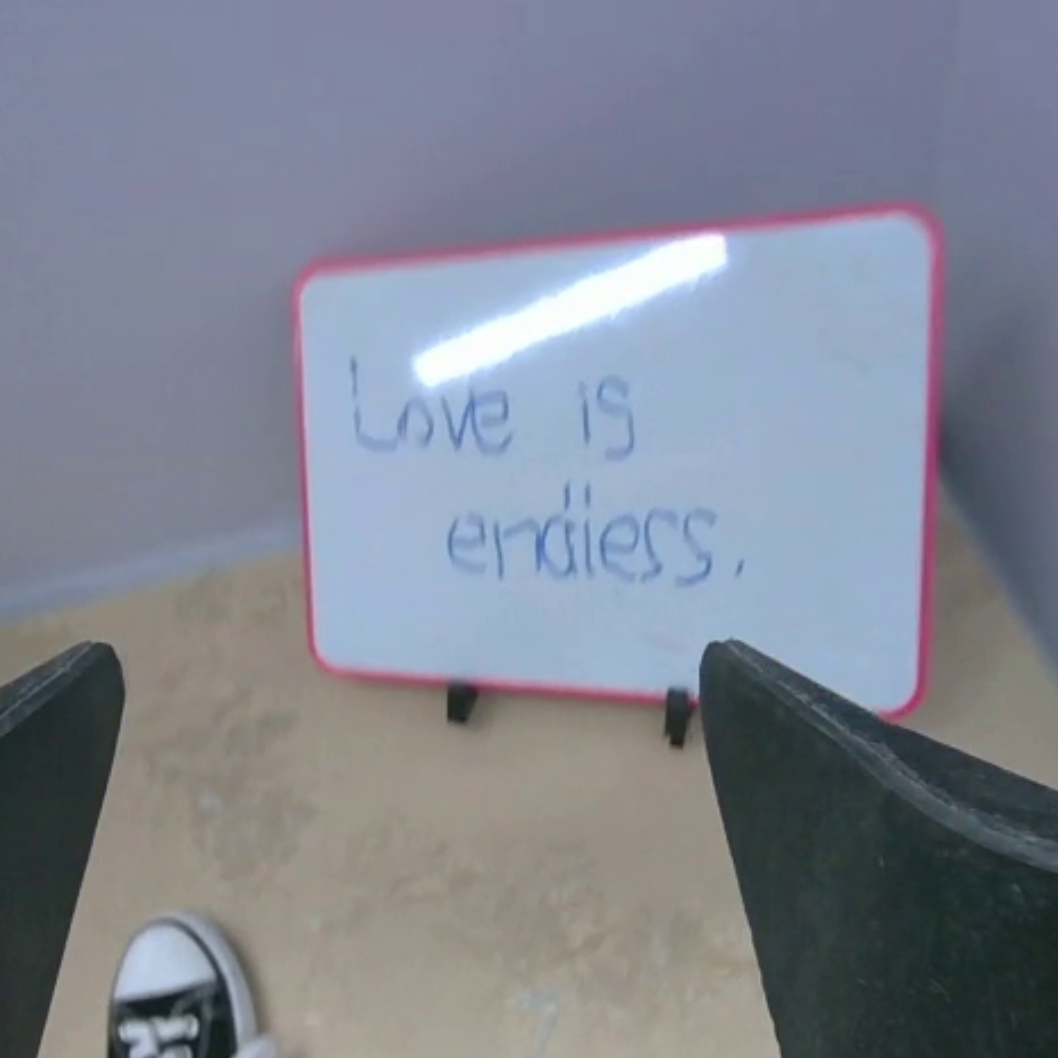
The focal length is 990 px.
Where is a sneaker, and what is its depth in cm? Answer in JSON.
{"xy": [189, 1045], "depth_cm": 57.6}
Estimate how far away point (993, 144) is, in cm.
59.3
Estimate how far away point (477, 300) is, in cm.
65.6
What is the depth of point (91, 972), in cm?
66.3
